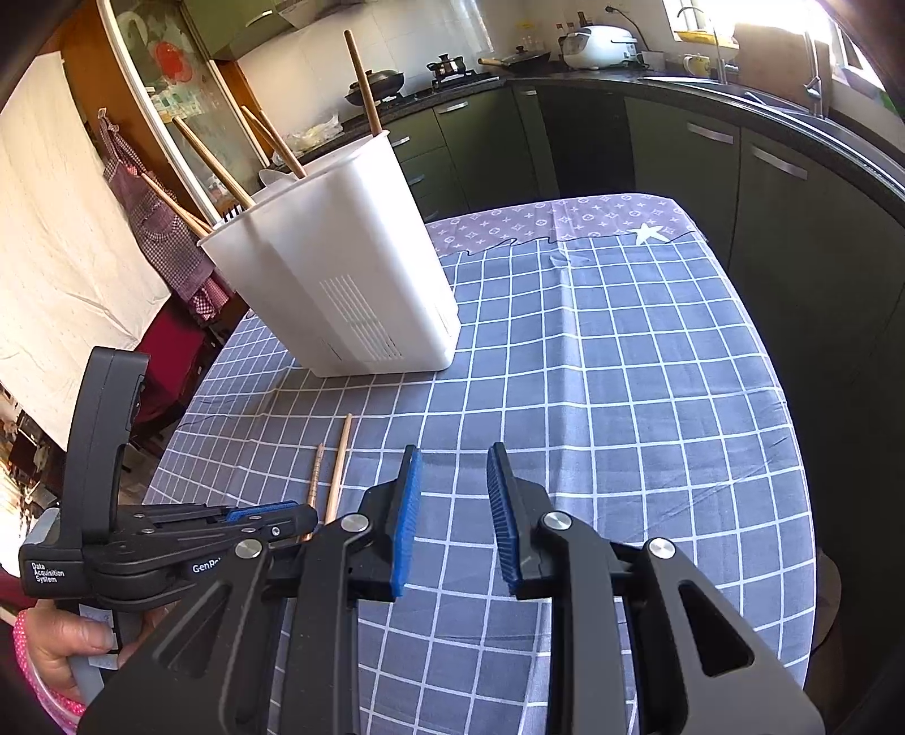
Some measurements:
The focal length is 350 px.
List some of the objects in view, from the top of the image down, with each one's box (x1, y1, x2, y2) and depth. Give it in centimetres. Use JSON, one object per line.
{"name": "wooden chopstick", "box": [344, 29, 382, 136], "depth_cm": 14.6}
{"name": "black pot", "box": [345, 70, 404, 106], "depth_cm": 125.5}
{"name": "clear plastic bag", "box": [273, 113, 343, 165], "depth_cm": 141.6}
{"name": "wooden chopstick", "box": [173, 117, 255, 210], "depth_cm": 14.2}
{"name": "white plastic container", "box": [200, 131, 460, 377], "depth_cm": 17.9}
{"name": "wooden chopstick", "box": [141, 173, 212, 238], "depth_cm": 18.1}
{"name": "wooden chopstick", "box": [324, 414, 352, 525], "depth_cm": 20.9}

